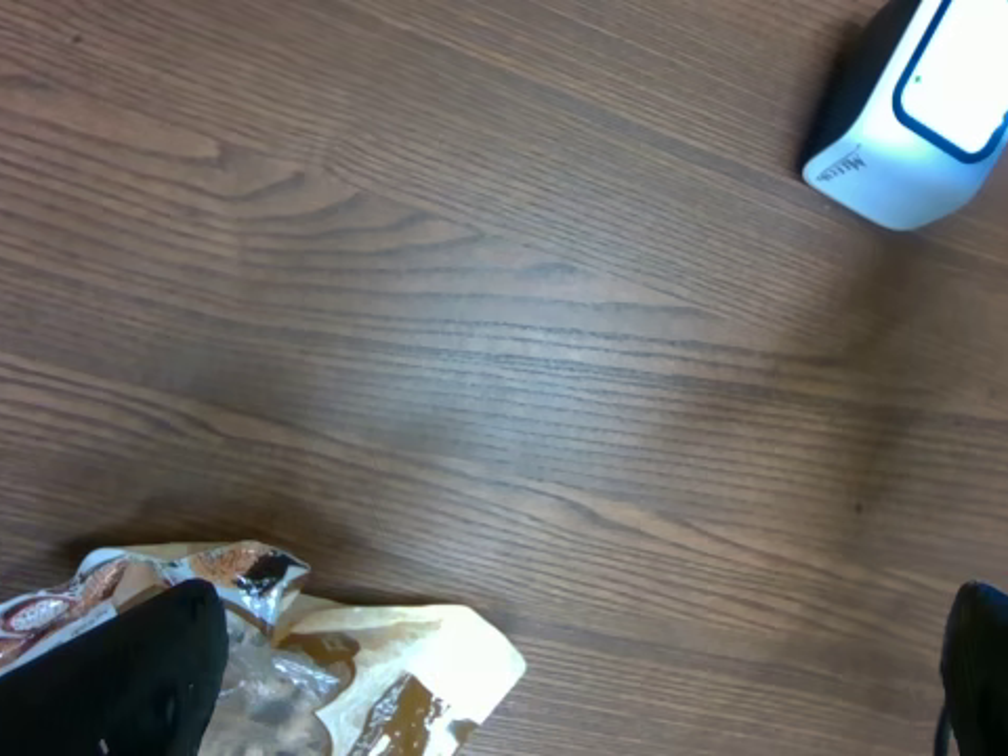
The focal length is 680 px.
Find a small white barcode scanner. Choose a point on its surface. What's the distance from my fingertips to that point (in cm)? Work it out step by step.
Where the fingertips would meet: at (571, 621), depth ≈ 9.5 cm
Small white barcode scanner: at (939, 74), depth ≈ 36.4 cm
Forward = object depth - fingertip depth = 36.4 - 9.5 = 26.9 cm
Right of the fingertips ≈ 19.6 cm
Down from the fingertips ≈ -19.8 cm
Distance = sqrt(forward^2 + right^2 + down^2) = sqrt(26.9^2 + 19.6^2 + (-19.8)^2) = 38.7 cm
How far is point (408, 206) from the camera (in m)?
0.354
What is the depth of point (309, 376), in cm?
33.9
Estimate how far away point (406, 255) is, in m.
0.354
